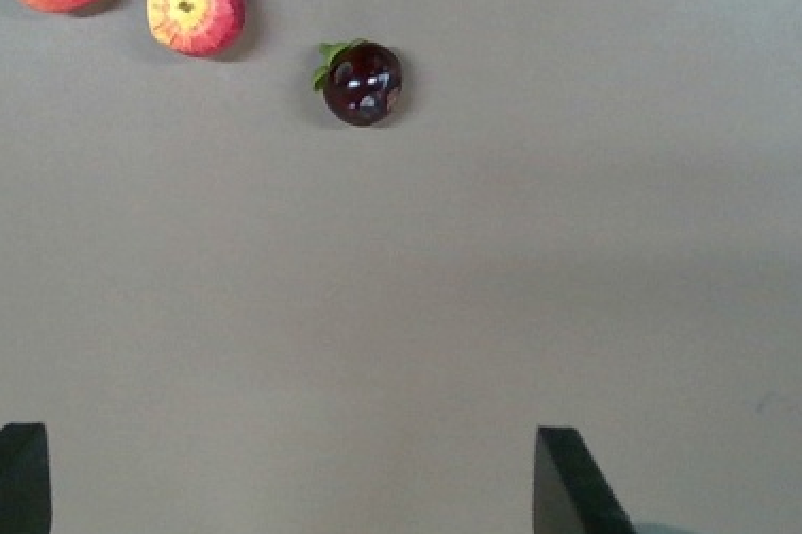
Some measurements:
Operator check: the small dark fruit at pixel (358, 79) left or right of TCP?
Right
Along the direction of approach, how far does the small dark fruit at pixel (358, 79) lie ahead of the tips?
Approximately 428 mm
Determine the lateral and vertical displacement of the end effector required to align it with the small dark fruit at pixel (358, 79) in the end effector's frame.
Right 20 mm, then up 80 mm
